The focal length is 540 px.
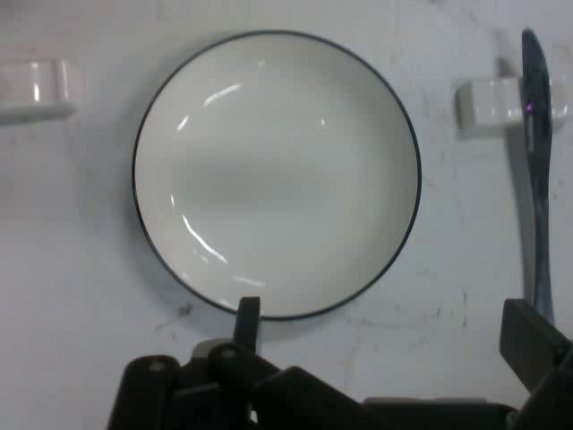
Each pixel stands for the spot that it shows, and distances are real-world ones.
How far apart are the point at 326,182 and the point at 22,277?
0.697 ft

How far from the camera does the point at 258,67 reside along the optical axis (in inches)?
14.71

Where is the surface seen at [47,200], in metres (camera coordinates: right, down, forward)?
(-0.162, -0.010, 0.368)

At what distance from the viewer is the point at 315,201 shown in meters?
0.375

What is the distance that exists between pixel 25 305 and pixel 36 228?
2.01 inches

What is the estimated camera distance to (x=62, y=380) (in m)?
0.356

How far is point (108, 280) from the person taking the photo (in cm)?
36.5

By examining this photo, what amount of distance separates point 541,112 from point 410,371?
19.7 cm

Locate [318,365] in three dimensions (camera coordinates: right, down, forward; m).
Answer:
(0.021, 0.103, 0.367)

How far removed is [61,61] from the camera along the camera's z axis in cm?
36.4

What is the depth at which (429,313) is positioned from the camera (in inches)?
14.75

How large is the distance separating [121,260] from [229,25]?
182 mm

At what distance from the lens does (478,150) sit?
389mm

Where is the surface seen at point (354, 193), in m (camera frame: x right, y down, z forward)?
(0.047, -0.014, 0.376)

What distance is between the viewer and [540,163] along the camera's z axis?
0.372m

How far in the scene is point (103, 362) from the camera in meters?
0.359

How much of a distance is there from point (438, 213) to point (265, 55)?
0.163 metres

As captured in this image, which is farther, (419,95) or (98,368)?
(419,95)

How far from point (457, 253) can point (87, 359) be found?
0.260 metres
